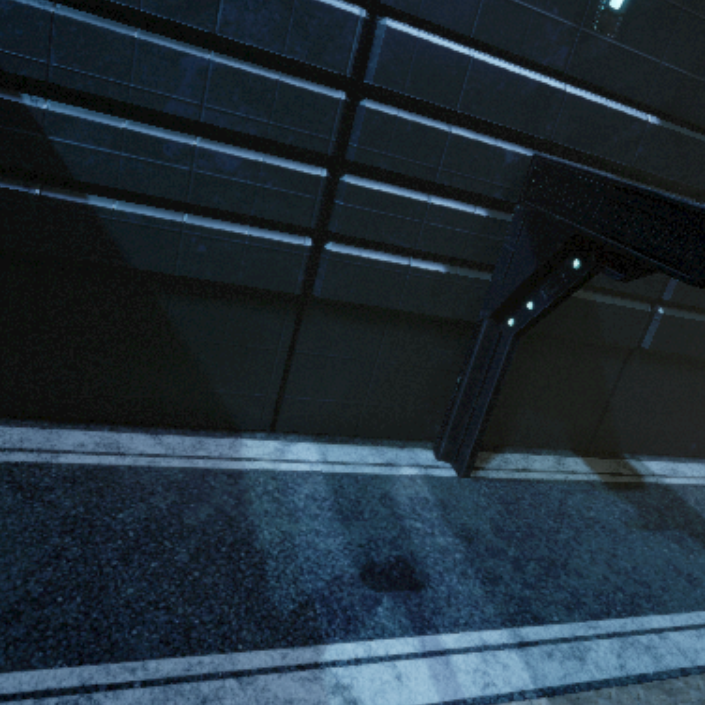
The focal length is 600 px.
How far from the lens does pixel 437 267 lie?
8.49m

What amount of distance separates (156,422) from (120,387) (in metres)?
0.72

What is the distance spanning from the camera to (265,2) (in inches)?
257

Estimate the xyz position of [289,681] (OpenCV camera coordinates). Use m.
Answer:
(-0.53, 2.95, 5.71)

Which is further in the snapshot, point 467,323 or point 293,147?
point 467,323

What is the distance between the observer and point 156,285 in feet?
25.9

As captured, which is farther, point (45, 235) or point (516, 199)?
point (516, 199)

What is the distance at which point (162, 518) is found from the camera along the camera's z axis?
7.23m

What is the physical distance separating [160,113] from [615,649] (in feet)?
26.3

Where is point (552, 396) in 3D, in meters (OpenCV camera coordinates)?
(3.55, 0.76, 10.32)

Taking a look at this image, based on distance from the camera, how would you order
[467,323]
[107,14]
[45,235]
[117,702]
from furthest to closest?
[467,323] > [45,235] > [107,14] > [117,702]

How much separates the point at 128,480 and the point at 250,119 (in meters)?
4.56

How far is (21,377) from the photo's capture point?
803cm

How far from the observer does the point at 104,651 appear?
5629mm

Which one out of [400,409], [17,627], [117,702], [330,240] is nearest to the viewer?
[117,702]

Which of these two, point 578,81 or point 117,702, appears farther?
point 578,81

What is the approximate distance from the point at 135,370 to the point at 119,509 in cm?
191

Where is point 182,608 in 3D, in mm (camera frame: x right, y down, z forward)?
(-1597, 2451, 6187)

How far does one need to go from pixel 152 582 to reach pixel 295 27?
6.11 m

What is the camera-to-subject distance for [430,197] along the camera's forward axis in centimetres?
800

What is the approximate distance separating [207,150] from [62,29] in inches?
69.4

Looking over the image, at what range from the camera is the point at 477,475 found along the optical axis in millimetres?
9571

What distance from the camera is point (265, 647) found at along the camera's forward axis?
19.6ft
